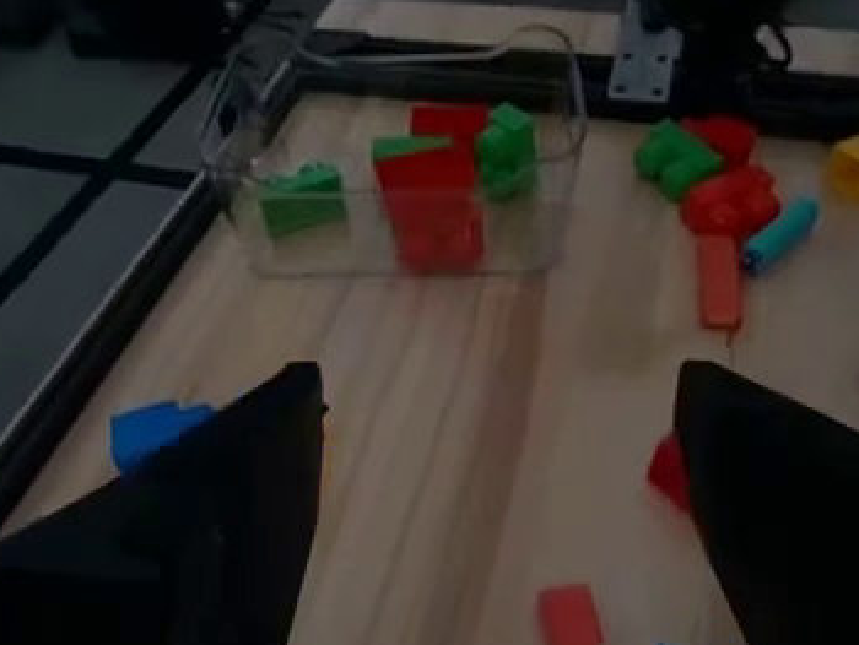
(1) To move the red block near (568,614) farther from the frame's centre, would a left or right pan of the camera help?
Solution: left
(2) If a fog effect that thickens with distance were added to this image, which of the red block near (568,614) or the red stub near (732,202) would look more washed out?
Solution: the red stub
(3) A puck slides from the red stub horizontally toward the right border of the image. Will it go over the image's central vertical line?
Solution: no
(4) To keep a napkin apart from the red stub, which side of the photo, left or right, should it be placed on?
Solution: left
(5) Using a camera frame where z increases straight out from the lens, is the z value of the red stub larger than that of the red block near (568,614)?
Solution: yes
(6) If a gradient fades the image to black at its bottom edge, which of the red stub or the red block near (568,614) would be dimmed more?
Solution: the red block
